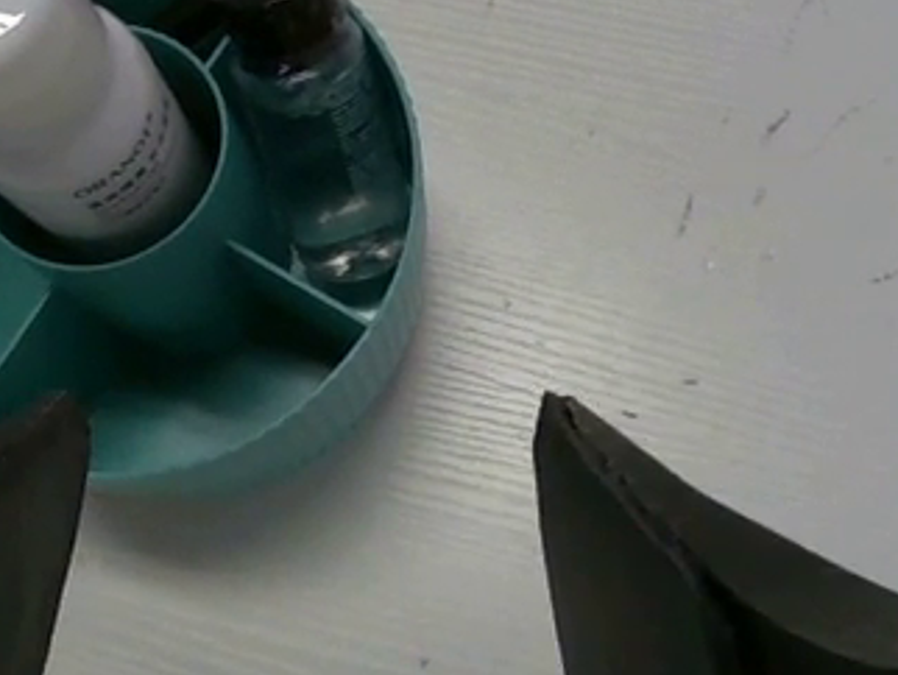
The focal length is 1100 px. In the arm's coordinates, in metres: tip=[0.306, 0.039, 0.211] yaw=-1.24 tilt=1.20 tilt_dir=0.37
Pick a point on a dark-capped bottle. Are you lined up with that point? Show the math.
Dark-capped bottle: pixel (313, 118)
Spot straight below the gripper: (396, 549)
Gap right in the picture: about -0.016 m
Gap up in the picture: about 0.099 m
Picture right, in the arm's axes = (cos(yaw), sin(yaw)) = (cos(-1.24), sin(-1.24)) = (0.325, -0.946)
Picture up, in the arm's axes = (-sin(yaw), cos(yaw)) = (0.946, 0.325)
Move = gap right * picture right + gap up * picture up = -0.016 * (0.325, -0.946) + 0.099 * (0.946, 0.325) = (0.088, 0.047) m
Goal = tip + move = (0.306, 0.039) + (0.088, 0.047) = (0.394, 0.086) m
Distance to move = sqrt(0.088^2 + 0.047^2) = 0.100 m
Lined up (within 0.02 m)? 0.100 >= 0.02, so no
